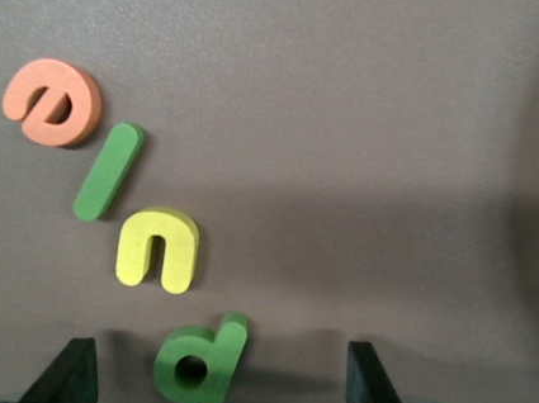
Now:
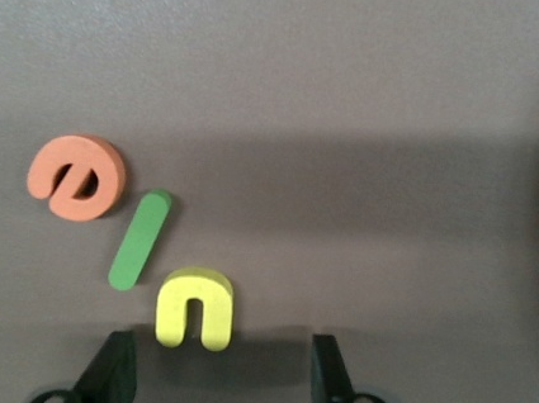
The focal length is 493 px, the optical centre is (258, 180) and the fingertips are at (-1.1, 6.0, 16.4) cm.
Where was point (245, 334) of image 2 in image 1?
[211, 284]
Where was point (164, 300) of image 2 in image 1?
[126, 236]
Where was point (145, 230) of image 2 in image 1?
[113, 160]
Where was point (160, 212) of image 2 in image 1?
[130, 143]
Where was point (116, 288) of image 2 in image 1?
[80, 219]
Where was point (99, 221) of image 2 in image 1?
[70, 151]
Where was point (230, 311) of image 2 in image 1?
[192, 251]
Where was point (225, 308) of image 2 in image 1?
[187, 248]
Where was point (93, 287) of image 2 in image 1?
[58, 222]
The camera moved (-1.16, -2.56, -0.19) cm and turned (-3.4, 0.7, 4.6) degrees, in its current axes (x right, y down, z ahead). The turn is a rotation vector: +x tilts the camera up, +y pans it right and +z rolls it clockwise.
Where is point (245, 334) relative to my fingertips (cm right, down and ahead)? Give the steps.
In image 1: (211, 284)
Lens distortion: small
Corrected for the turn = (211, 284) rotated by (3.4, -0.7, -4.6) degrees = (213, 258)
Parallax in y = 258 − 334 = -76 px
Pixels from centre = 258 − 180 = 78 px
Depth = (focal length × move down − pixels from centre × move ahead) / parallax = (493 × (-2.56) − 78 × (-0.19)) / (-76) = (-1262.08 − (-14.82)) / (-76) = -1247.26 / (-76) = 16.4 cm
Right of the camera = (x − centre x) × depth / focal length = (245 − 258) × 16.4 / 493 = -0.4 cm
Down from the camera = (y − centre y) × depth / focal length = (334 − 180) × 16.4 / 493 = 5.1 cm
Offset = (right, down, depth) − fingertips = (-0.4, 5.1, 16.4) − (-1.1, 6.0, 16.4) = (0.7, -0.9, 0.0) cm
Is that point where the fingertips would close? yes
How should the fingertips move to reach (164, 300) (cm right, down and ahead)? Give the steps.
In image 1: (126, 236)
Lens distortion: small
Corrected for the turn = (126, 236) rotated by (3.4, -0.7, -4.6) degrees = (124, 217)
Parallax in y = 217 − 300 = -83 px
Pixels from centre = 217 − 180 = 37 px
Depth = (focal length × move down − pixels from centre × move ahead) / parallax = (493 × (-2.56) − 37 × (-0.19)) / (-83) = (-1262.08 − (-7.03)) / (-83) = -1255.05 / (-83) = 15.1 cm
Right of the camera = (x − centre x) × depth / focal length = (164 − 258) × 15.1 / 493 = -2.9 cm
Down from the camera = (y − centre y) × depth / focal length = (300 − 180) × 15.1 / 493 = 3.7 cm
Offset = (right, down, depth) − fingertips = (-2.9, 3.7, 15.1) − (-1.1, 6.0, 16.4) = (-1.8, -2.3, -1.3) cm
Is that point where the fingertips would close? no
